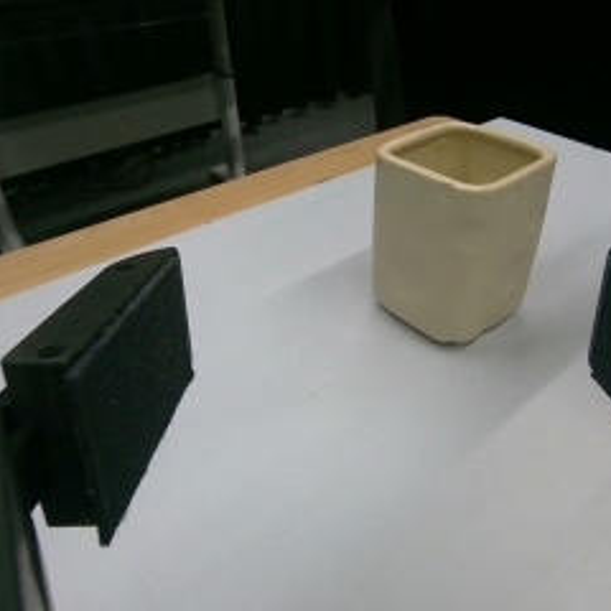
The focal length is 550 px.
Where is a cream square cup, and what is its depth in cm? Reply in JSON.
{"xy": [434, 260], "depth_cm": 30.6}
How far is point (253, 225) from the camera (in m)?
0.470
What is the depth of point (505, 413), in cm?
29.7
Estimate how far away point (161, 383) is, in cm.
9.0
